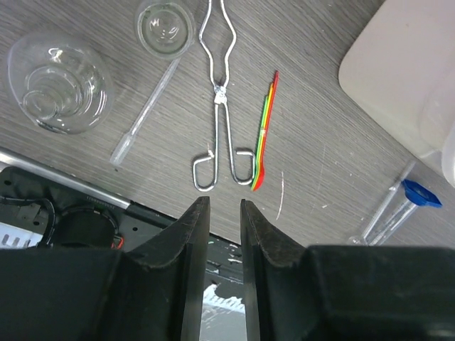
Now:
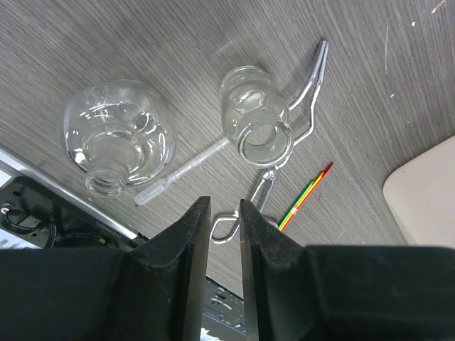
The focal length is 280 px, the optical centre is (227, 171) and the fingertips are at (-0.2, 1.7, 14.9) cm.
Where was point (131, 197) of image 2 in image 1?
[108, 163]
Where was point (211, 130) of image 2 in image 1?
[151, 71]
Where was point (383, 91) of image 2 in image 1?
out of view
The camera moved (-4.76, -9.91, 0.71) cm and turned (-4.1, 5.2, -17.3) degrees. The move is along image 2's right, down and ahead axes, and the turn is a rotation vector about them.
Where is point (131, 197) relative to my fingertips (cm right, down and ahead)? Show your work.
Match in image 1: (108, 163)
Lens distortion: small
With the camera's turn undone = (108, 163) rotated by (4.1, -5.2, 17.3) degrees = (87, 101)
Parallax in y = 101 - 197 = -96 px
Pixels from centre = 101 - 171 = -70 px
Depth = (focal length × move down - pixels from centre × move ahead) / parallax = (280 × (-9.91) - (-70) × 0.71) / (-96) = (-2774.8 - (-49.7)) / (-96) = -2725.1 / (-96) = 28.4 cm
Right of the camera = (x - centre x) × depth / focal length = (131 - 227) × 28.4 / 280 = -9.7 cm
Down from the camera = (y - centre y) × depth / focal length = (197 - 171) × 28.4 / 280 = 2.6 cm
Offset = (right, down, depth) - fingertips = (-9.7, 2.6, 28.4) - (-0.2, 1.7, 14.9) = (-9.5, 0.9, 13.5) cm
Is that point where the fingertips would close? no
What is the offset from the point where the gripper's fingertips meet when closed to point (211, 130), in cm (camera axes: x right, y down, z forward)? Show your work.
Match in image 1: (151, 71)
Lens distortion: small
With the camera's turn undone = (151, 71) rotated by (4.1, -5.2, 17.3) degrees = (159, 22)
Parallax in y = 22 - 130 = -108 px
Pixels from centre = 22 - 171 = -149 px
Depth = (focal length × move down - pixels from centre × move ahead) / parallax = (280 × (-9.91) - (-149) × 0.71) / (-108) = (-2774.8 - (-105.79)) / (-108) = -2669.01 / (-108) = 24.7 cm
Right of the camera = (x - centre x) × depth / focal length = (211 - 227) × 24.7 / 280 = -1.4 cm
Down from the camera = (y - centre y) × depth / focal length = (130 - 171) × 24.7 / 280 = -3.6 cm
Offset = (right, down, depth) - fingertips = (-1.4, -3.6, 24.7) - (-0.2, 1.7, 14.9) = (-1.2, -5.3, 9.8) cm
Is that point where the fingertips would close? no
